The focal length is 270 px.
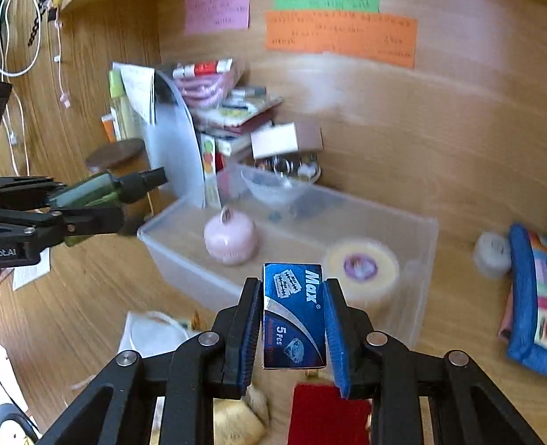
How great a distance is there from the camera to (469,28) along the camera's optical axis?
0.182 metres

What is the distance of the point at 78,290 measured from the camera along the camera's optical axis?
0.273 metres

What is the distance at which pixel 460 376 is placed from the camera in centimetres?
5.4

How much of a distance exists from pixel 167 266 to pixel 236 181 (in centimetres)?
15.6

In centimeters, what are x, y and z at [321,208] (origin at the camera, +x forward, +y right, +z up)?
(30.6, 5.4, 1.6)

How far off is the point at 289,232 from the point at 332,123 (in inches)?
6.37

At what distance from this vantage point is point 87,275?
0.295 meters

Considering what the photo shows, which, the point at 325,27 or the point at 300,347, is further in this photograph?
the point at 325,27

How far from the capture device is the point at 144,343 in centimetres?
18.0

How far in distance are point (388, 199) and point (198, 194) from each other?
0.846ft

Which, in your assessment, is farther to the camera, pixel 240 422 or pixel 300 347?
pixel 240 422

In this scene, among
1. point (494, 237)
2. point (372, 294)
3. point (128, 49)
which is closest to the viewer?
point (372, 294)

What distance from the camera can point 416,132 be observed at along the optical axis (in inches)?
11.61

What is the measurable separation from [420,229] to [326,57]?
0.800 ft

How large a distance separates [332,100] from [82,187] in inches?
12.25

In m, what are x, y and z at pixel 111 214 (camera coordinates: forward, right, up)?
(0.155, -0.106, 0.005)

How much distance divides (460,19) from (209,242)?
15.11 inches

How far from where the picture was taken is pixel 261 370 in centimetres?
21.3

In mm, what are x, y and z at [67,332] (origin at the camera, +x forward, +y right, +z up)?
(225, -236, -124)

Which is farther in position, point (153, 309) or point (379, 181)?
point (379, 181)

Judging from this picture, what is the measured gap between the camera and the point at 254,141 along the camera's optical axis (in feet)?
1.171

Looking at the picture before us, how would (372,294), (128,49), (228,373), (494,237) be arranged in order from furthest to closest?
(128,49)
(494,237)
(372,294)
(228,373)

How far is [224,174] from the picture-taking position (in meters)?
0.334
